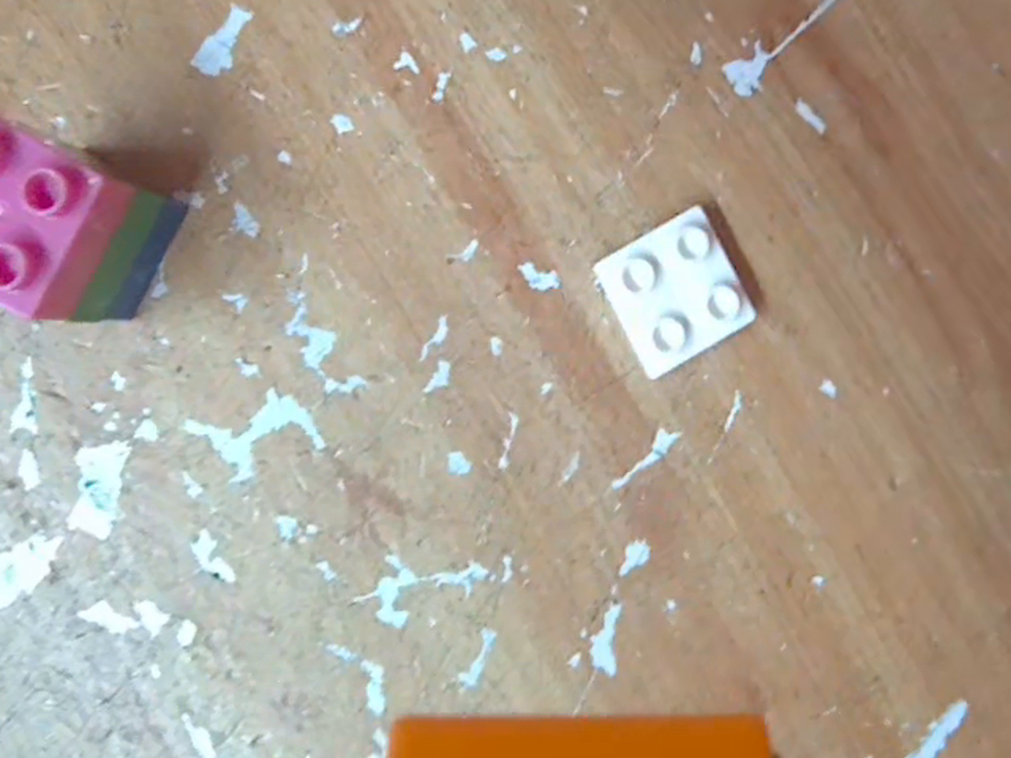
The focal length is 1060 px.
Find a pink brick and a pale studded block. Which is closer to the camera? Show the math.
Pink brick: pixel (18, 213), depth ≈ 22.0 cm
Pale studded block: pixel (670, 280), depth ≈ 27.8 cm
Comparison: 22.0 < 27.8
Closer to the camera: pink brick
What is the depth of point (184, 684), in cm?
27.0
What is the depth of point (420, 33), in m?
0.29
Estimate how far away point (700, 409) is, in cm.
28.3
